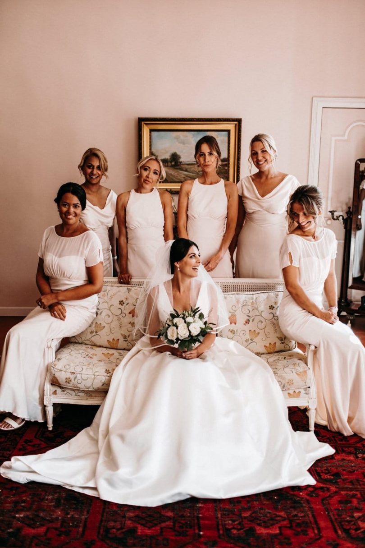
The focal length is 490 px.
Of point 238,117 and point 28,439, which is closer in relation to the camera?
point 28,439

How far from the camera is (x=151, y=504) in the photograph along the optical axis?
2.58 meters

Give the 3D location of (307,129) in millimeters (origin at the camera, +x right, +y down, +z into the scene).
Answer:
(1640, -1885, 6367)

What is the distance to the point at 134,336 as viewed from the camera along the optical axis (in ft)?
12.2

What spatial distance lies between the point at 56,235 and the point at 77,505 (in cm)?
209

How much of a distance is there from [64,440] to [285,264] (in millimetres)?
2020

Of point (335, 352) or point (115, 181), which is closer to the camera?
point (335, 352)

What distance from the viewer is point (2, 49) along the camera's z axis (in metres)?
6.17

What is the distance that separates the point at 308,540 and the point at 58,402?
191 cm

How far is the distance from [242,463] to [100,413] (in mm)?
974

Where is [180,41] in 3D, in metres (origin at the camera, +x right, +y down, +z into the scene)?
(-0.03, -2.94, 6.16)

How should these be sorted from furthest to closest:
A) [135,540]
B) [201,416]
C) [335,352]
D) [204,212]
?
[204,212] > [335,352] > [201,416] > [135,540]

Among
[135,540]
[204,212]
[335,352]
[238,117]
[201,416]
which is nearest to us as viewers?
[135,540]

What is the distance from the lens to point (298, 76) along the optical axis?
20.6 feet

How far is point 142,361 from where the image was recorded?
3.33 metres

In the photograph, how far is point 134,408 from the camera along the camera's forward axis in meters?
3.00

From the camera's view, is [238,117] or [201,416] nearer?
[201,416]

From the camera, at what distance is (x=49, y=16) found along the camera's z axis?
6094mm

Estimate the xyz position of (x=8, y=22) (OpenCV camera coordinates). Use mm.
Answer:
(-2180, -3155, 6113)

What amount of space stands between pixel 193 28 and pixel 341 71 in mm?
1984

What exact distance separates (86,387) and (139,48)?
4601 mm

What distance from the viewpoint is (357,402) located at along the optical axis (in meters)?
3.43

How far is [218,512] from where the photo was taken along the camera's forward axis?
256 centimetres
